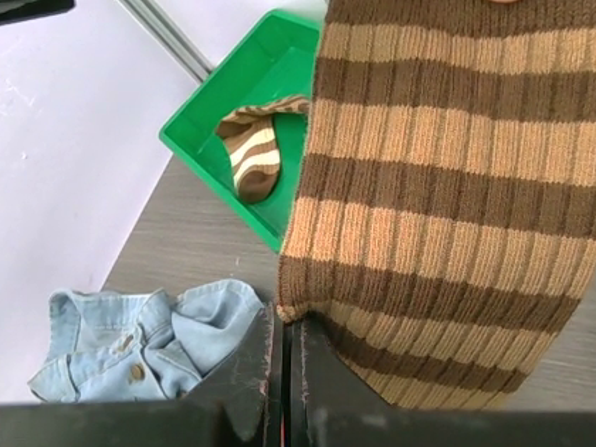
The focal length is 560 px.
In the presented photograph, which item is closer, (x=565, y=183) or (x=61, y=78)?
(x=565, y=183)

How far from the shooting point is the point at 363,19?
0.125m

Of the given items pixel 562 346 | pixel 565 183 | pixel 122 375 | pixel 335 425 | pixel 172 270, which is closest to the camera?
pixel 335 425

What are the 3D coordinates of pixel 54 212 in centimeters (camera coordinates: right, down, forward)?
(-35.1, -1.6, 80.4)

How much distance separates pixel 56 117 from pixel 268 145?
0.320 meters

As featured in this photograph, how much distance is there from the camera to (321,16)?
0.799 metres

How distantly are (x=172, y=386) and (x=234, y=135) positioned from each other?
0.364m

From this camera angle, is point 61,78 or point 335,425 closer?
point 335,425

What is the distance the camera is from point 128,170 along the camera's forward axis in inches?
34.95

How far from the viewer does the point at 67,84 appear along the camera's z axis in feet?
2.663

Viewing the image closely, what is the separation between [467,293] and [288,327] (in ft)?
0.138

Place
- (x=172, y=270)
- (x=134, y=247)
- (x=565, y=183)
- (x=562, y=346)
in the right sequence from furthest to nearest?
(x=134, y=247) → (x=172, y=270) → (x=562, y=346) → (x=565, y=183)

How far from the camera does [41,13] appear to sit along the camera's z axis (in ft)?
0.469

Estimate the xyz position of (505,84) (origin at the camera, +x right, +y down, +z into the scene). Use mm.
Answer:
(45, -30, 123)

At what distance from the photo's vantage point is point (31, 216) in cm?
78.0

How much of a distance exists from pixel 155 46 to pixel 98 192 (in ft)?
0.848

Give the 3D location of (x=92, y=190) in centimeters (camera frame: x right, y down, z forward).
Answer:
(-31.0, -4.9, 84.5)

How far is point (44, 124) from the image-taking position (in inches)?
31.06

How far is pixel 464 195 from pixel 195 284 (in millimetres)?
576

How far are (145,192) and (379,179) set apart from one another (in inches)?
30.90

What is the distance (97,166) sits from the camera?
33.44 inches

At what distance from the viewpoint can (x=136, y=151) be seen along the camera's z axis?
89.8 cm

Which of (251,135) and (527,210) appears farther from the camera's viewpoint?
(251,135)
